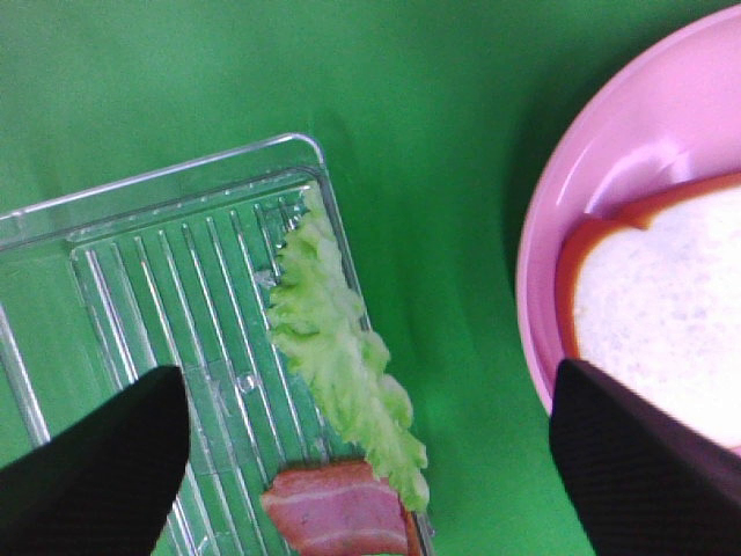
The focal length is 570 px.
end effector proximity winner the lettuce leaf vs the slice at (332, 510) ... lettuce leaf
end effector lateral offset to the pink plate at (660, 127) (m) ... right: 0.117
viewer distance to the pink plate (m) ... 0.228
